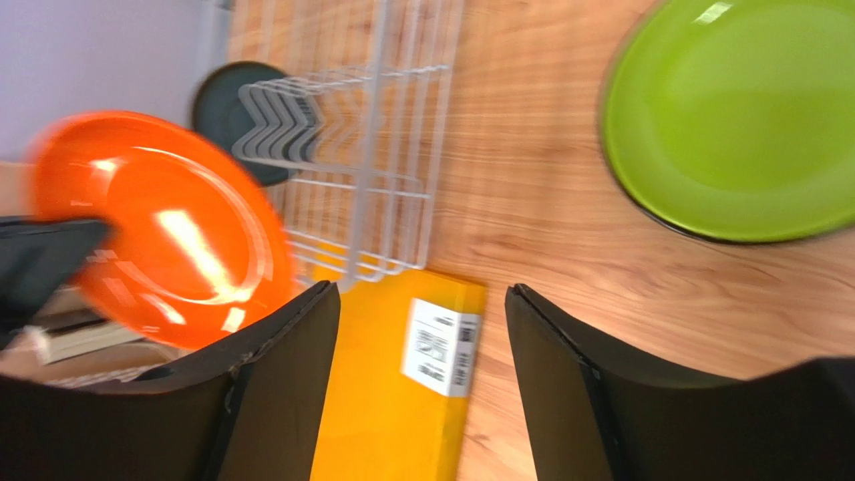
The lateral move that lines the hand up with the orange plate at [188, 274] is 5.5 inches to the left.
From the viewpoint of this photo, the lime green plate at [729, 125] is 9.5 inches away.
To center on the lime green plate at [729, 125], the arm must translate right.
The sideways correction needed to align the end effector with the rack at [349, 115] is 3.3 inches to the left.
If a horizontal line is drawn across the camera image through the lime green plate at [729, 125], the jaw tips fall below it.
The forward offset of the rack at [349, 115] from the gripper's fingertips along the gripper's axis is 13.2 inches.
